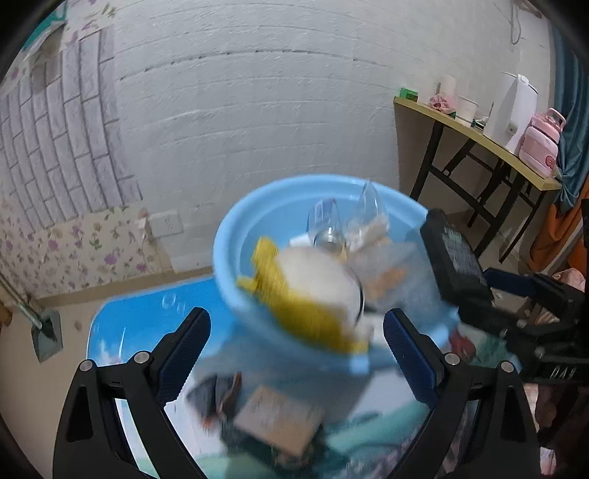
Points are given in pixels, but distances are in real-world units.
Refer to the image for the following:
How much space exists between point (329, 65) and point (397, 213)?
0.536 meters

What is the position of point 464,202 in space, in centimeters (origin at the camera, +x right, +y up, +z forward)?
(120.8, 31.7, 127.2)

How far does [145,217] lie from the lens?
0.641m

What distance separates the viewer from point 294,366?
204 mm

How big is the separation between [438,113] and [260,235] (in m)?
0.641

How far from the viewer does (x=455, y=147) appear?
831mm

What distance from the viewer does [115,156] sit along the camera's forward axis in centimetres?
46.4

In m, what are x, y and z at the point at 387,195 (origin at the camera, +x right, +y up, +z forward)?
(0.121, 0.067, 0.277)

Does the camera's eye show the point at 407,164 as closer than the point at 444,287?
No

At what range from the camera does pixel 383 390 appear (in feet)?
0.599

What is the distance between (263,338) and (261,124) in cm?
61.4

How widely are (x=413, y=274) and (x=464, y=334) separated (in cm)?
17.0

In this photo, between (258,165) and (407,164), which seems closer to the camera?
(258,165)

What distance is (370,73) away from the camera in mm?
543

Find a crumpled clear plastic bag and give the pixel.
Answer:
(368, 214)

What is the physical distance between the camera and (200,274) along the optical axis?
0.893 meters

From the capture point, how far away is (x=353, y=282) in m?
0.142

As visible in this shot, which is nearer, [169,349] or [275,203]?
[169,349]

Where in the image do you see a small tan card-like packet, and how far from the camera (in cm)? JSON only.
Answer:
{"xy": [280, 420], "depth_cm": 13.9}
